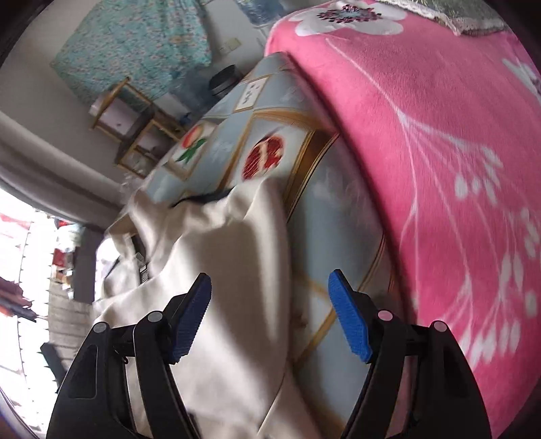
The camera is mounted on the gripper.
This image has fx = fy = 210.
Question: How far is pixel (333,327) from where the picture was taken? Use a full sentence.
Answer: Pixel (333,327) appears at a camera distance of 4.9 inches.

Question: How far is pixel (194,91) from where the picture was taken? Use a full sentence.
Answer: Pixel (194,91) appears at a camera distance of 49.9 inches.

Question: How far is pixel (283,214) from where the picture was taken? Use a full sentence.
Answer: Pixel (283,214) appears at a camera distance of 6.6 inches.

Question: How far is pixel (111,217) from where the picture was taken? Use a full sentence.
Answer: Pixel (111,217) appears at a camera distance of 53.2 inches.

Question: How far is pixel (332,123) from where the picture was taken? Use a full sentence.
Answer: Pixel (332,123) appears at a camera distance of 7.6 inches.

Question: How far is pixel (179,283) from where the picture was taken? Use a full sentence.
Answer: Pixel (179,283) appears at a camera distance of 7.4 inches.

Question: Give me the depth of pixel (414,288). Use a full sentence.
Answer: Pixel (414,288) lies at roughly 4.6 inches from the camera.

